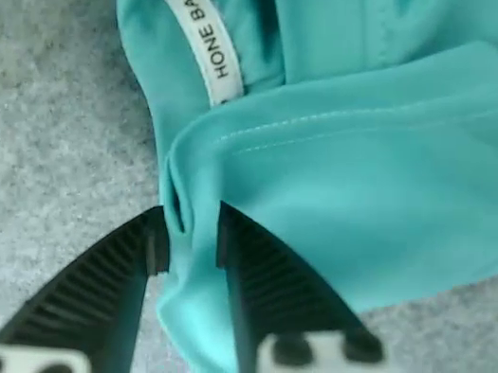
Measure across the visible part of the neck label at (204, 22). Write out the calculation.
Real size ≈ 1.1 cm
Opposite edges: (184, 33), (219, 16)
Size in pixels = √((219 - 184)² + (33 - 16)²) = 39 px
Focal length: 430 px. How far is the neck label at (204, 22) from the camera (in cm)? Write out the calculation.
Distance = focal length · real size / size in pixels = 430 · 1.1 / 39 = 12.1 cm
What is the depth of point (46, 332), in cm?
8.3
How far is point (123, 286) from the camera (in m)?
0.097
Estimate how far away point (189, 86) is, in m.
0.122
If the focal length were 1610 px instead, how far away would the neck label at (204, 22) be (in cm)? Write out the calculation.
Distance = focal length · real size / size in pixels = 1610 · 1.1 / 39 = 45.4 cm
